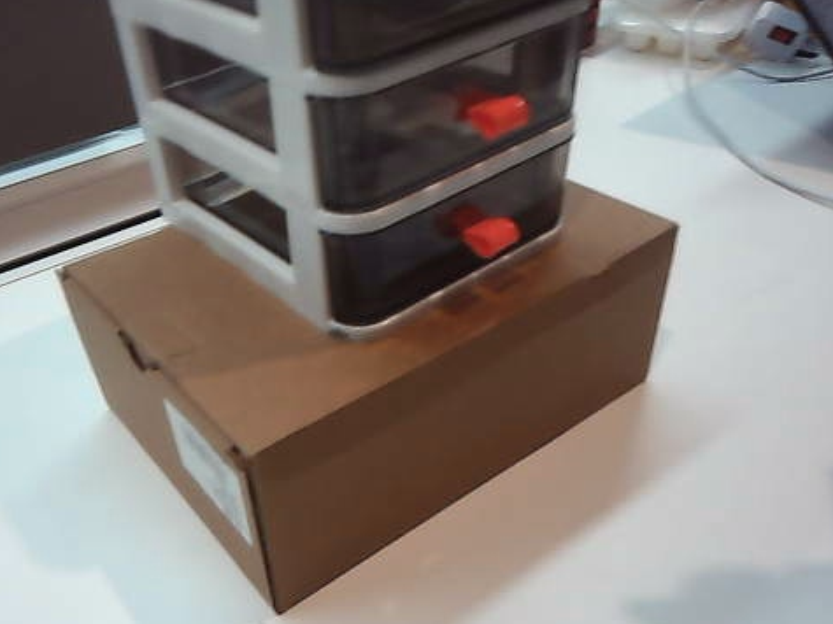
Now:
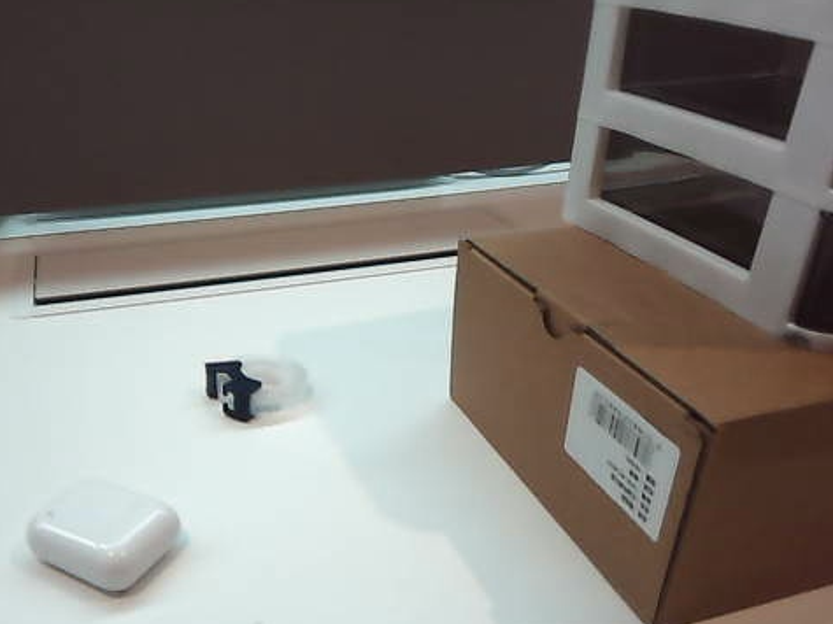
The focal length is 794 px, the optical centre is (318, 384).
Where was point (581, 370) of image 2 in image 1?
[166, 401]
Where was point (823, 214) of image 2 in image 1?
[321, 233]
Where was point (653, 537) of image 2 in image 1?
[249, 542]
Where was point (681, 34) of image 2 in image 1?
[191, 47]
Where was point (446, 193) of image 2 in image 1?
[110, 151]
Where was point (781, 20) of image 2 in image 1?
[243, 52]
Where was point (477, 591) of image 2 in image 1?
[125, 621]
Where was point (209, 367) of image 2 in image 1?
out of view
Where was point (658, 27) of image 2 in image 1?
[171, 40]
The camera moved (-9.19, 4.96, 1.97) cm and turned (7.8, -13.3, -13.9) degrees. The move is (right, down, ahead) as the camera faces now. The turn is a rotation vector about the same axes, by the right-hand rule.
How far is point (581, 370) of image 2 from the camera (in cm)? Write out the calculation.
Match in image 1: (166, 401)
Lens distortion: small
Without the rotation = (166, 401) rotated by (-7.8, 13.3, 13.9) degrees = (337, 494)
Parallax in x = 337 - 581 = -244 px
Pixels from centre = 337 - 318 = 19 px
Depth = (focal length · move right - pixels from centre · move ahead) / parallax = (794 · (-9.19) - 19 · 1.97) / (-244) = (-7296.86 - 37.43) / (-244) = -7334.29 / (-244) = 30.1 cm
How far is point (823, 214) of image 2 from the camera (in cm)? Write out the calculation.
Match in image 1: (321, 233)
Lens distortion: small
Without the rotation = (321, 233) rotated by (-7.8, 13.3, 13.9) degrees = (530, 367)
Parallax in x = 530 - 823 = -293 px
Pixels from centre = 530 - 318 = 212 px
Depth = (focal length · move right - pixels from centre · move ahead) / parallax = (794 · (-9.19) - 212 · 1.97) / (-293) = (-7296.86 - 417.64) / (-293) = -7714.5 / (-293) = 26.3 cm
